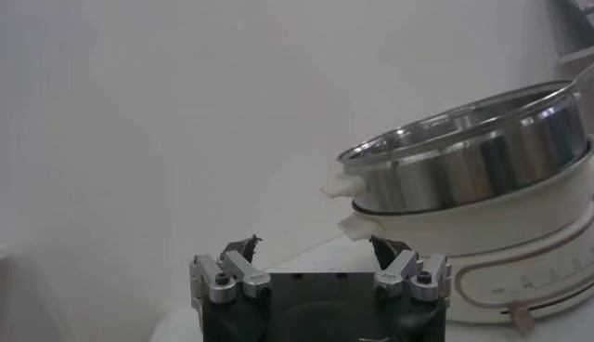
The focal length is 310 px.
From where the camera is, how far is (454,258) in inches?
12.14

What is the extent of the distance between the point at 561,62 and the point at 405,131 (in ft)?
2.514

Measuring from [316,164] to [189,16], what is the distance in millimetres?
415

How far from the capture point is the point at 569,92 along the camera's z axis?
0.951ft

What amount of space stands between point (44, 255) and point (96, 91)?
13.09 inches

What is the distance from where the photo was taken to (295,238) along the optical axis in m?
0.710

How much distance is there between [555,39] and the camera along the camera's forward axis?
91.2 centimetres

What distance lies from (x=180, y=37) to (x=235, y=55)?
114mm

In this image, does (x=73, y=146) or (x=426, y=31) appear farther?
(x=426, y=31)

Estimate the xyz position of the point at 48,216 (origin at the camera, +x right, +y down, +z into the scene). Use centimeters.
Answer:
(-48.0, 7.7, 58.6)

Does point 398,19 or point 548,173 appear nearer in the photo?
point 548,173

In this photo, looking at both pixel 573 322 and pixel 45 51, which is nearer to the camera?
pixel 573 322

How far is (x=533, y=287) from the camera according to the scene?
28.7cm

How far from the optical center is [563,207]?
0.285 metres

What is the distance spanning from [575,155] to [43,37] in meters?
0.821

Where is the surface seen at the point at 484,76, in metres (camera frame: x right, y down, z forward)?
(0.525, -0.278, 0.852)

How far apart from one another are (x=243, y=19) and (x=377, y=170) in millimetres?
504

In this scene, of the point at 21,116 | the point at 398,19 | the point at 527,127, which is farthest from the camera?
the point at 398,19

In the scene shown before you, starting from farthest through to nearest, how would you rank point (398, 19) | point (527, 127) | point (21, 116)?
point (398, 19) → point (21, 116) → point (527, 127)

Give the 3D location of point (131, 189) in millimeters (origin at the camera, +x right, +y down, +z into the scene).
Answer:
(-336, 26, 618)

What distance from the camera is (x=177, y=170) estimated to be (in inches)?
25.12

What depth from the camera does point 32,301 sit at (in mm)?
588

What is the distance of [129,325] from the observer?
631 mm
